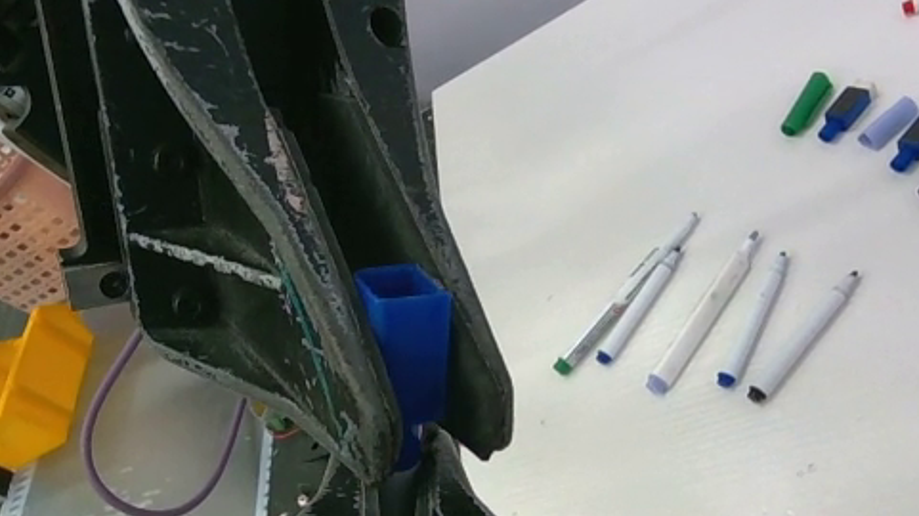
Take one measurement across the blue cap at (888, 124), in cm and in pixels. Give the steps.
Physical size: about 3.4 cm
Edges: (865, 146), (913, 103)
Size in pixels = sqrt((913 - 865)^2 + (146 - 103)^2) = 64 px
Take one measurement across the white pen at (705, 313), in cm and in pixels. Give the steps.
Physical size: about 11.1 cm
Edges: (653, 392), (757, 236)
Size in pixels = sqrt((757 - 653)^2 + (392 - 236)^2) = 187 px
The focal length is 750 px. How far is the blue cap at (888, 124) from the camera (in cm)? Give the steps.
Distance from the camera = focal length * physical size / size in pixels = 750 * 3.4 / 64 = 39.8 cm
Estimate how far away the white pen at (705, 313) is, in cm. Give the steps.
Distance from the camera = focal length * physical size / size in pixels = 750 * 11.1 / 187 = 44.5 cm
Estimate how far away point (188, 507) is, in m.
0.60
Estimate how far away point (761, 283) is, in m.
0.41
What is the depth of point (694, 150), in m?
0.49
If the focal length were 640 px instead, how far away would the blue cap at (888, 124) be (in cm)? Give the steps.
Distance from the camera = focal length * physical size / size in pixels = 640 * 3.4 / 64 = 34.0 cm
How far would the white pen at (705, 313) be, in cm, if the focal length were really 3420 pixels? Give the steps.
Distance from the camera = focal length * physical size / size in pixels = 3420 * 11.1 / 187 = 203.0 cm
